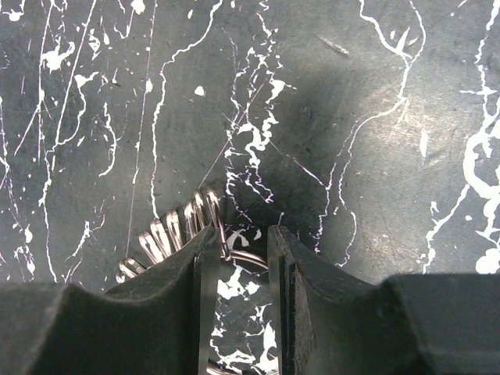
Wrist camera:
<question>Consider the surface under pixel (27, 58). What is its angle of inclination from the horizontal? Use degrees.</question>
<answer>0</answer>
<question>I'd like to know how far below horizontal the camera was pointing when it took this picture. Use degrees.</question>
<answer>71</answer>
